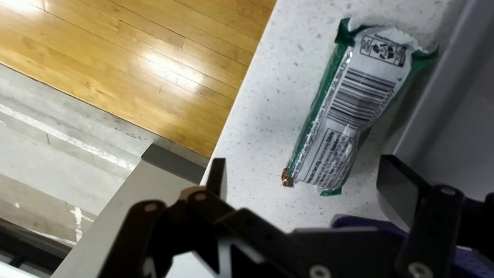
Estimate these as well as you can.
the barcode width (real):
25 mm
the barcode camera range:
146 mm
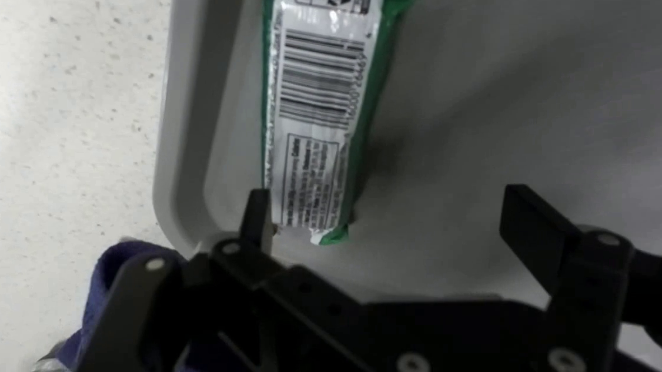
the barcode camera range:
136 mm
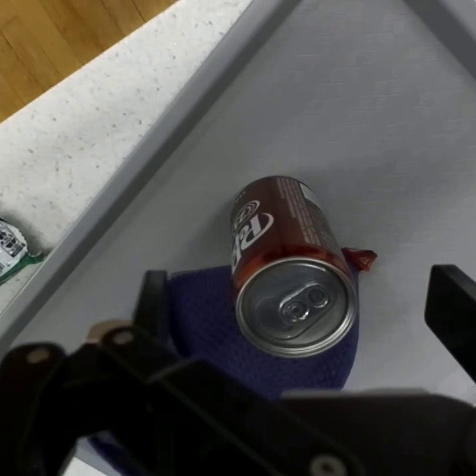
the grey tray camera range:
277 mm
